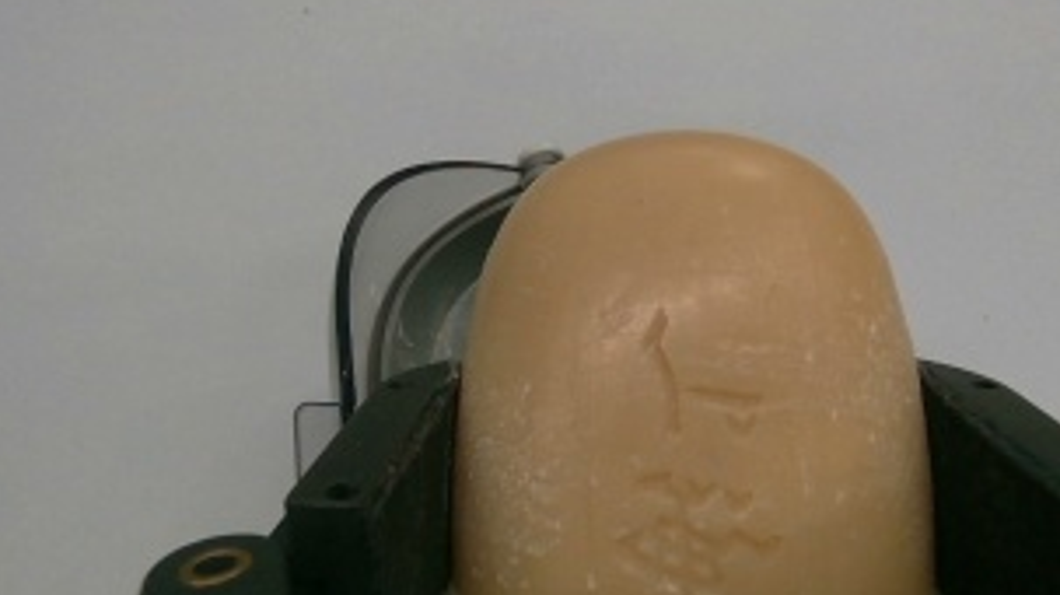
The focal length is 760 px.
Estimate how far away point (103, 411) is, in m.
0.171
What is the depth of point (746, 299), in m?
0.081
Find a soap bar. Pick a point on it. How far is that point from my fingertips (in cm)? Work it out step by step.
Where the fingertips would meet: at (666, 421), depth ≈ 11.4 cm
Soap bar: at (690, 481), depth ≈ 7.4 cm
Forward = object depth - fingertip depth = 7.4 - 11.4 = -4.0 cm
Right of the fingertips ≈ -0.1 cm
Down from the fingertips ≈ 0.3 cm
Straight-line distance = √(forward² + right² + down²) = √((-4.0)² + (-0.1)² + 0.3²) = 4.0 cm
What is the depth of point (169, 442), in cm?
16.7
